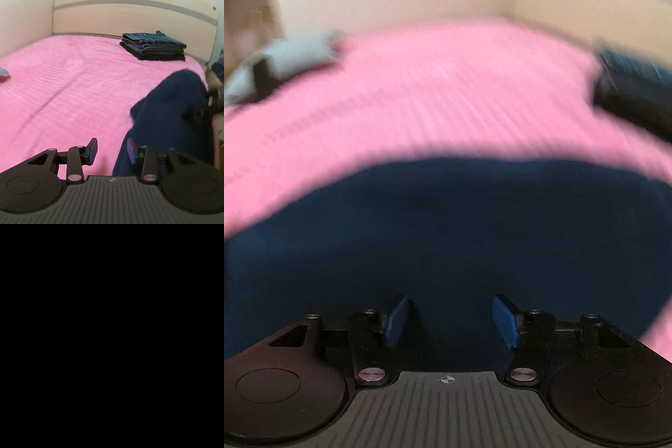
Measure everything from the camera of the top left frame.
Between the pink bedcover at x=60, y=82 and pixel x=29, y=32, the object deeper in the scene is pixel x=29, y=32.
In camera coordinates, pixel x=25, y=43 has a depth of 1042 millimeters.
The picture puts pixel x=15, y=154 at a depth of 224 millimeters.
